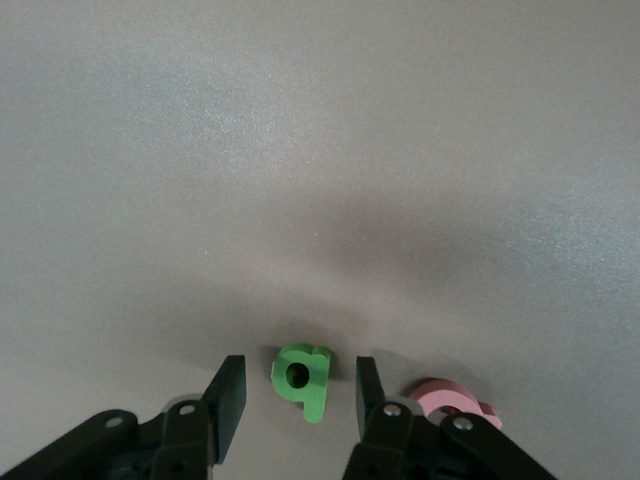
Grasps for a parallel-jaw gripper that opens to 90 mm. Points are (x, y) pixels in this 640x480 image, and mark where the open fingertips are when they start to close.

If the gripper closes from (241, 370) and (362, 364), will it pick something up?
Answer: Yes

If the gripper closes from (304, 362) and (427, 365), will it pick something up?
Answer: No

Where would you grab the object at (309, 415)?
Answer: [[259, 388], [351, 373]]

